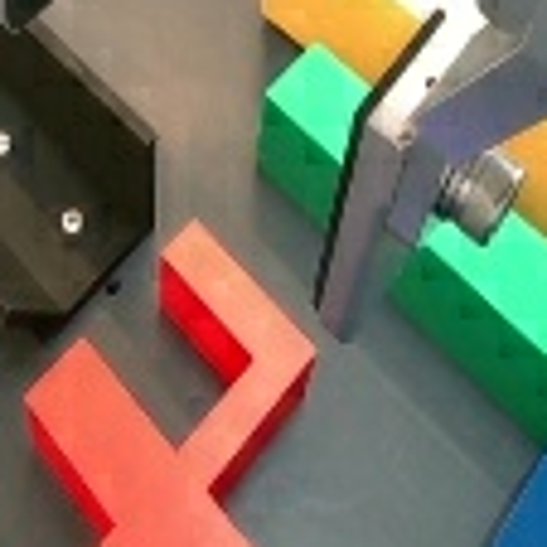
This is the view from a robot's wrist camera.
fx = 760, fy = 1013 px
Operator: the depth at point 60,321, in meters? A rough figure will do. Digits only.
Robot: 0.31
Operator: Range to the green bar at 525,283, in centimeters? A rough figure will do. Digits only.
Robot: 32
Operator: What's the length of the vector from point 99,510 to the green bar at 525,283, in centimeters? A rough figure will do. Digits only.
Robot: 18
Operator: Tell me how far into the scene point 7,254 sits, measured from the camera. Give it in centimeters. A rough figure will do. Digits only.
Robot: 32
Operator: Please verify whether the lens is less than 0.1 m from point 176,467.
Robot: No
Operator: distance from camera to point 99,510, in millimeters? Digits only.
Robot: 268
